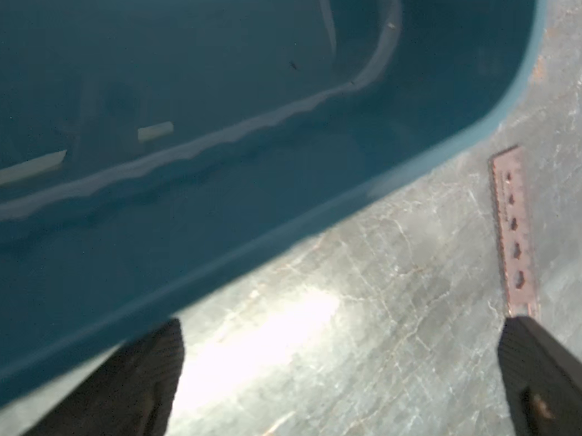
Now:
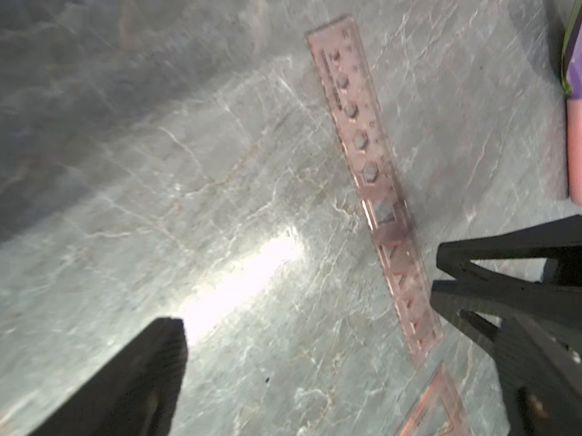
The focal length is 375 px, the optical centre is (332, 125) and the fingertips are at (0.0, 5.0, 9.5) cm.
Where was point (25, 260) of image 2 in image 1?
[307, 307]
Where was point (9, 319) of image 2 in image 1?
[291, 352]
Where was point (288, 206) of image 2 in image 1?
[458, 297]
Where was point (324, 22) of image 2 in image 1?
[504, 149]
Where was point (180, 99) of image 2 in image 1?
[409, 200]
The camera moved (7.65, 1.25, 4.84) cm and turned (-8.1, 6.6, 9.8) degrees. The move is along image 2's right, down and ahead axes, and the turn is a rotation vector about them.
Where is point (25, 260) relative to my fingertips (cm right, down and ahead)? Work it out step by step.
Match in image 1: (307, 307)
Lens distortion: small
Without the rotation = (307, 307) rotated by (8.1, -6.6, -9.8) degrees = (292, 252)
Shift in x = 292 - 25 = 267 px
Pixels from centre = 292 - 332 = -40 px
Depth = (focal length · move right - pixels from centre · move ahead) / shift = (375 · 7.65 - (-40) · 4.84) / 267 = (2868.75 - (-193.6)) / 267 = 3062.35 / 267 = 11.5 cm
Right of the camera ≈ -9.5 cm
Down from the camera ≈ 3.9 cm
From the fingertips = (right, down, depth) - fingertips = (-9.5, 3.9, 11.5) - (0.0, 5.0, 9.5) = (-9.5, -1.1, 2.0) cm
Would the fingertips close on that exact spot? no
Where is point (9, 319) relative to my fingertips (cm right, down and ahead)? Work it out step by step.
Match in image 1: (291, 352)
Lens distortion: small
Without the rotation = (291, 352) rotated by (8.1, -6.6, -9.8) degrees = (284, 294)
Shift in x = 284 - 9 = 275 px
Pixels from centre = 284 - 332 = -48 px
Depth = (focal length · move right - pixels from centre · move ahead) / shift = (375 · 7.65 - (-48) · 4.84) / 275 = (2868.75 - (-232.32)) / 275 = 3101.07 / 275 = 11.3 cm
Right of the camera ≈ -9.8 cm
Down from the camera ≈ 5.5 cm
From the fingertips = (right, down, depth) - fingertips = (-9.8, 5.5, 11.3) - (0.0, 5.0, 9.5) = (-9.8, 0.5, 1.8) cm
Would the fingertips close on that exact spot? no
